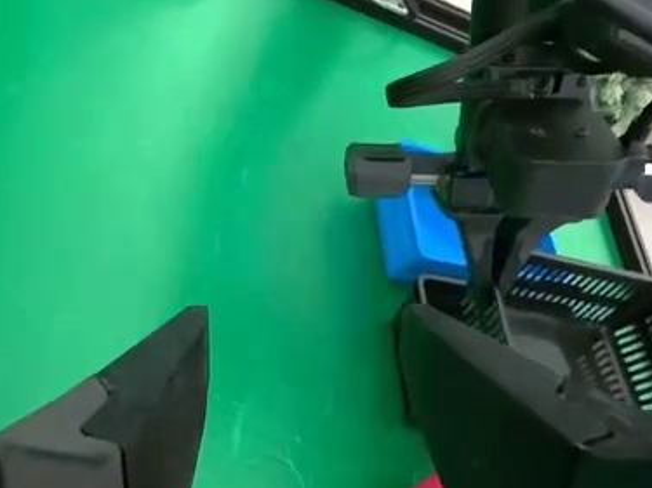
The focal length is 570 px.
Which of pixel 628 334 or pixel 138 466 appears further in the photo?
pixel 628 334

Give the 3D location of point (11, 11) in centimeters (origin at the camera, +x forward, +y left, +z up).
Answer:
(42.6, 25.7, 19.1)

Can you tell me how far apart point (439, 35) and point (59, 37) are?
17.73 inches

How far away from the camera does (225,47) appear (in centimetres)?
52.9

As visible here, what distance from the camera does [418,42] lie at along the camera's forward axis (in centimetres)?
69.4

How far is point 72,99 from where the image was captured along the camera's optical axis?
1.361 feet

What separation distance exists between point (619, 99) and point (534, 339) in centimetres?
33.9

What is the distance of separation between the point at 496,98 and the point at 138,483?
269 mm

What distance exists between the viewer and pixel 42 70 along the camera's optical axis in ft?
1.359

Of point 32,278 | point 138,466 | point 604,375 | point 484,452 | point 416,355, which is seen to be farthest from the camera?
point 604,375

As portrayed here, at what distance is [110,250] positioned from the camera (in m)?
0.373

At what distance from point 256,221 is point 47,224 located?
15.8 centimetres

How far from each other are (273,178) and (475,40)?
0.724 ft

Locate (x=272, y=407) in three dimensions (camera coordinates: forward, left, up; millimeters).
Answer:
(378, 37, -109)

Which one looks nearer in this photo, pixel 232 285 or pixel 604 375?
pixel 232 285

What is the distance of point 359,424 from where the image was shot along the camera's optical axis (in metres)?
0.404

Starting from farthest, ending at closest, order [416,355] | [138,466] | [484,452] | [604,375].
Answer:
[604,375]
[416,355]
[484,452]
[138,466]

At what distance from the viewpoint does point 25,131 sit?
38.2 centimetres

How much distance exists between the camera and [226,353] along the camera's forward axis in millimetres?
380

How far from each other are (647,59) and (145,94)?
0.359 meters

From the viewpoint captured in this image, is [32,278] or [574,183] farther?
[32,278]

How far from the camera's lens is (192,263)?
40.0 cm

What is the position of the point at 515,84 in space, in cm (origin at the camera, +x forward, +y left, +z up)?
(28.1, -8.9, 7.7)
